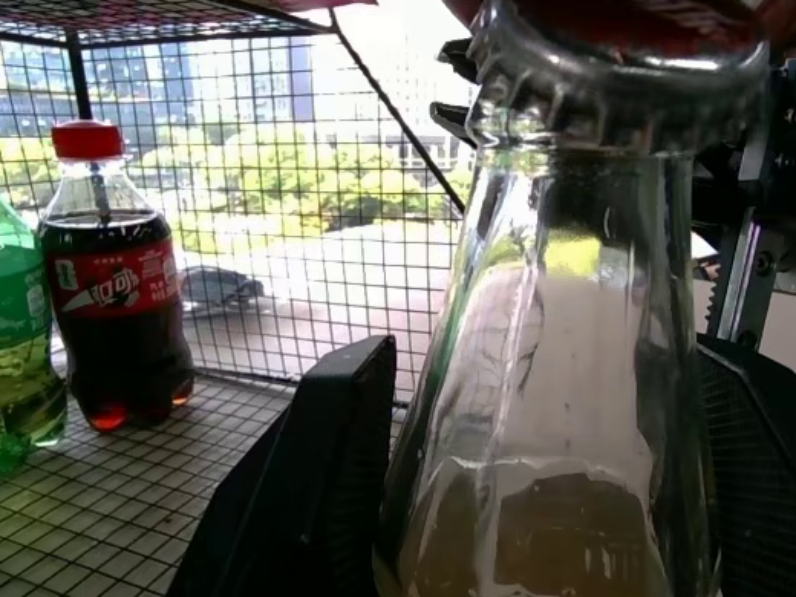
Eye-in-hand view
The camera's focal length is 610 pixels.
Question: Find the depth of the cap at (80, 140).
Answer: 28.5 centimeters

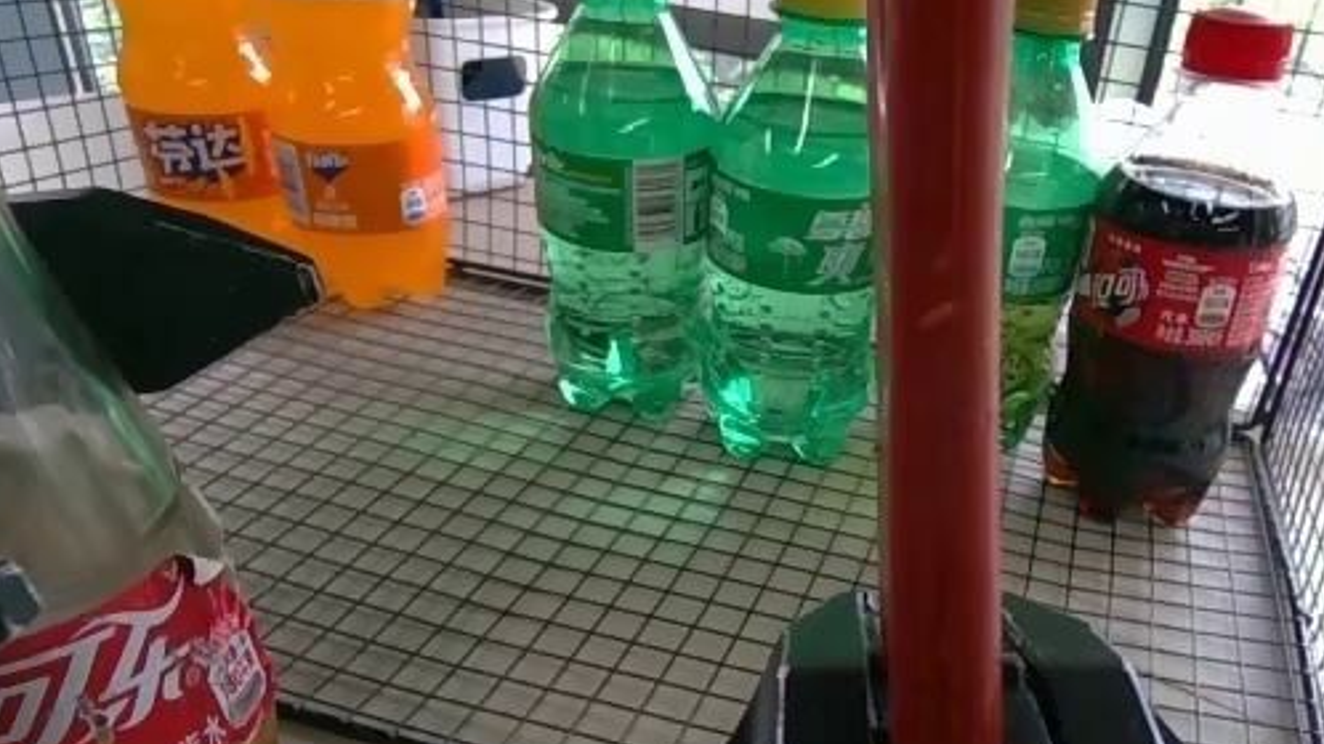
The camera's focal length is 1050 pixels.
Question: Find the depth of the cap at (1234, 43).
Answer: 28.9 centimeters

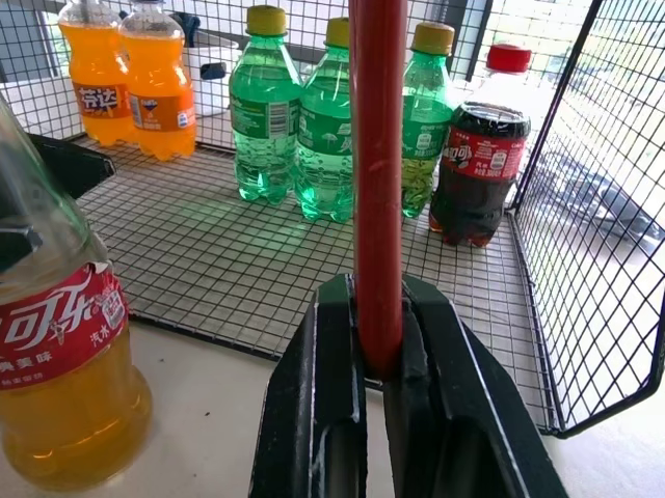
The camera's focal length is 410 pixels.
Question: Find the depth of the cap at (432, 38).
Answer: 30.6 centimeters

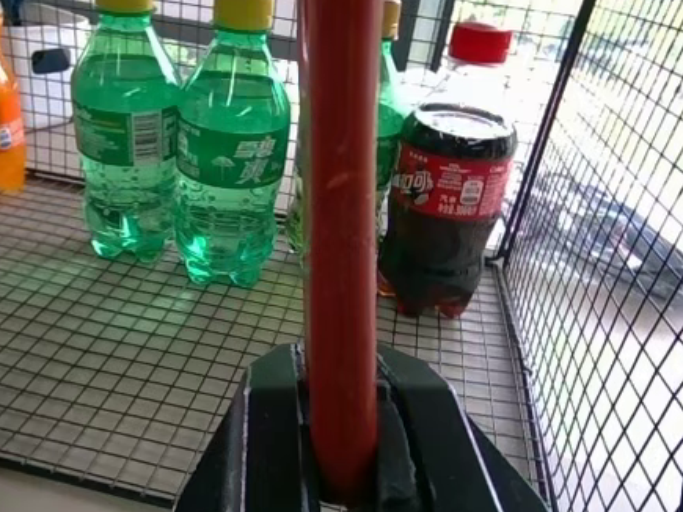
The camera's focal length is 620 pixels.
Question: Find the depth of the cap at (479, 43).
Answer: 29.7 centimeters

